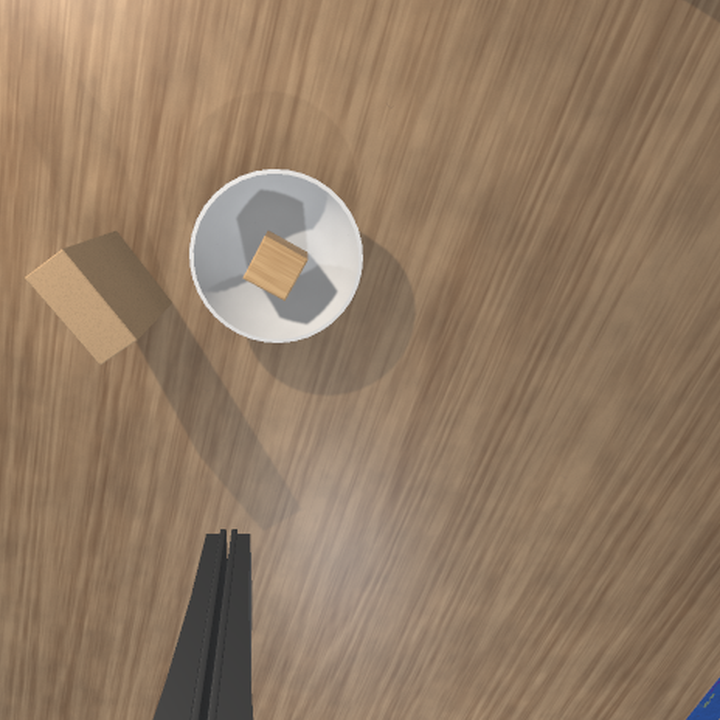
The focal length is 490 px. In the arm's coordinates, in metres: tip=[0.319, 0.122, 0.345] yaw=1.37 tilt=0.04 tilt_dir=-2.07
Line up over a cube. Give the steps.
Cube: pixel (276, 266)
Going straight down, the gripper lands at: (281, 276)
Gap right in the picture ≈ -0.003 m
Gap up in the picture ≈ 0.008 m
Picture right, in the arm's axes = (cos(yaw), sin(yaw)) = (cos(1.37), sin(1.37)) = (0.199, 0.980)
Picture up, in the arm's axes = (-sin(yaw), cos(yaw)) = (-0.980, 0.199)
Move = gap right × picture right + gap up × picture up = -0.003 × (0.199, 0.980) + 0.008 × (-0.980, 0.199) = (-0.008, -0.001) m
Target = tip + move = (0.319, 0.122) + (-0.008, -0.001) = (0.311, 0.121) m
Distance to move = √((-0.008)² + (-0.001)²) = 0.008 m
Lined up before moving (within 0.02 m)? 0.008 < 0.02, so yes
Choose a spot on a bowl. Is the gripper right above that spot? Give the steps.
Bowl: pixel (292, 221)
Going straight down, the gripper lands at: (281, 276)
Gap right in the picture ≈ 0.008 m
Gap up in the picture ≈ 0.036 m
Picture right, in the arm's axes = (cos(yaw), sin(yaw)) = (cos(1.37), sin(1.37)) = (0.199, 0.980)
Picture up, in the arm's axes = (-sin(yaw), cos(yaw)) = (-0.980, 0.199)
Move = gap right × picture right + gap up × picture up = 0.008 × (0.199, 0.980) + 0.036 × (-0.980, 0.199) = (-0.034, 0.015) m
Target = tip + move = (0.319, 0.122) + (-0.034, 0.015) = (0.285, 0.137) m
Distance to move = √((-0.034)² + 0.015²) = 0.037 m
Lined up (within 0.02 m)? 0.037 ≥ 0.02, so no
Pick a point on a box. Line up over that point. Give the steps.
Box: pixel (101, 294)
Going straight down, the gripper lands at: (281, 276)
Gap right in the picture ≈ -0.114 m
Gap up in the picture ≈ -0.002 m
Picture right, in the arm's axes = (cos(yaw), sin(yaw)) = (cos(1.37), sin(1.37)) = (0.199, 0.980)
Picture up, in the arm's axes = (-sin(yaw), cos(yaw)) = (-0.980, 0.199)
Move = gap right × picture right + gap up × picture up = -0.114 × (0.199, 0.980) + (-0.002) × (-0.980, 0.199) = (-0.021, -0.112) m
Target = tip + move = (0.319, 0.122) + (-0.021, -0.112) = (0.298, 0.010) m
Distance to move = √((-0.021)² + (-0.112)²) = 0.114 m
Lined up before moving (within 0.02 m)? 0.114 ≥ 0.02, so no
